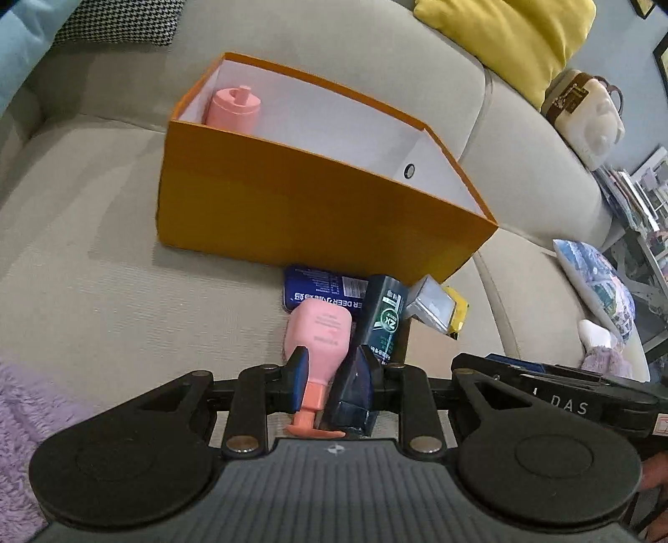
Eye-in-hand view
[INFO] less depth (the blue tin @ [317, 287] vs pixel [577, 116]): The blue tin @ [317, 287].
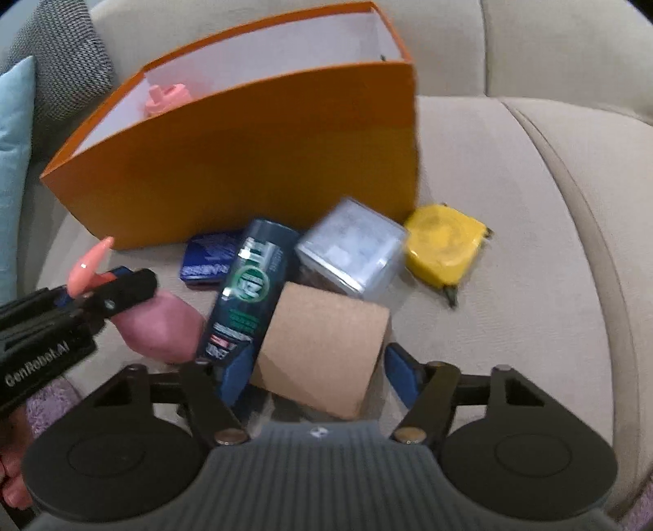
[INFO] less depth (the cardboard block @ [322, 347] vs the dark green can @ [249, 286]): The cardboard block.
